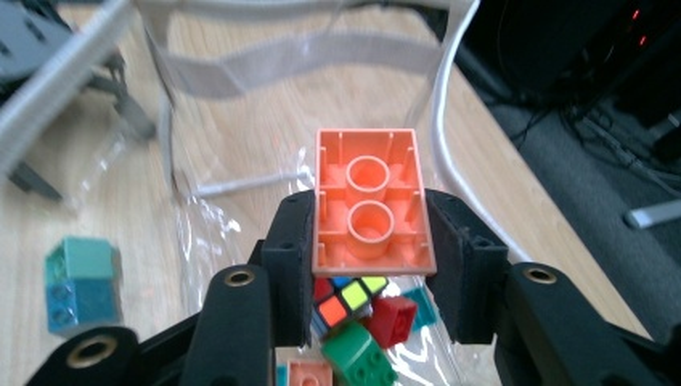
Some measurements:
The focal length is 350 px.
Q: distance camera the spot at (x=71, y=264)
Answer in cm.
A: The picture puts the spot at (x=71, y=264) at a depth of 23.7 cm.
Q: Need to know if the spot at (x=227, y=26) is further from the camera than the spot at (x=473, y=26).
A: No
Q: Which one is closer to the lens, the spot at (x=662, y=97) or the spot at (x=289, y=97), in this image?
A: Between the spot at (x=289, y=97) and the spot at (x=662, y=97), the nearer to the camera turns out to be the spot at (x=289, y=97).
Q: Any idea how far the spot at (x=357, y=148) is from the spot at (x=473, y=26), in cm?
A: A string stretched from the spot at (x=357, y=148) to the spot at (x=473, y=26) would measure 173.5 cm.
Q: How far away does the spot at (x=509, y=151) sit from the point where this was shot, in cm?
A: The estimated depth of the spot at (x=509, y=151) from the camera is 44.7 cm.
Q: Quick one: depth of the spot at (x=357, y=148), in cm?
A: The z-distance from the camera to the spot at (x=357, y=148) is 10.2 cm.
